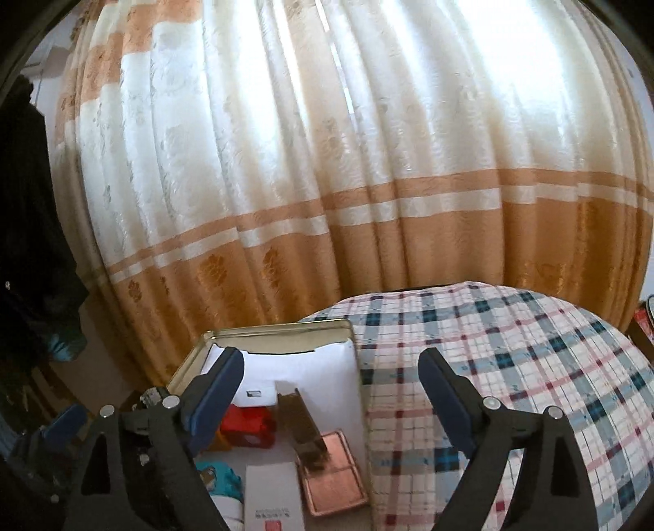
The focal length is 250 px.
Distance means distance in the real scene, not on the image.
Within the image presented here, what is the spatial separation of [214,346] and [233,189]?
0.294 meters

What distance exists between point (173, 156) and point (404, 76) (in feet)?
1.699

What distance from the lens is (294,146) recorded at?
0.394 m

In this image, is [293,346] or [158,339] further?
[158,339]

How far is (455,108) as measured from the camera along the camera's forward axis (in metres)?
0.295

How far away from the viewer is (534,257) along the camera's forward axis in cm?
37.8

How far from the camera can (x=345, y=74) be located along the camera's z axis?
32.8cm

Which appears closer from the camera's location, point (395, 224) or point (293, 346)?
point (293, 346)

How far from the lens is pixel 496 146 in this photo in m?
0.343

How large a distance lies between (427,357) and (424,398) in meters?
0.152

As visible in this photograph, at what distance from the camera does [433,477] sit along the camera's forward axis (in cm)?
14.0

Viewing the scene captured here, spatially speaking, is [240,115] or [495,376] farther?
[240,115]

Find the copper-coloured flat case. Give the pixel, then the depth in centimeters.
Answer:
(333,478), 14.0 centimeters

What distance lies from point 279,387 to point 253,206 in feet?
1.124

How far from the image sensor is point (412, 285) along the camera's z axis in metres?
0.453

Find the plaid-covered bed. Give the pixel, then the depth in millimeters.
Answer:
(511,347), 233 millimeters

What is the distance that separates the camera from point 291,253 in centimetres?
54.1

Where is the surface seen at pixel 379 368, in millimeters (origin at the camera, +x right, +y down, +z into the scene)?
(58, 101, 276)

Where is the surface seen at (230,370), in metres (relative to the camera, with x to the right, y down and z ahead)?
(-0.042, 0.037, 0.095)
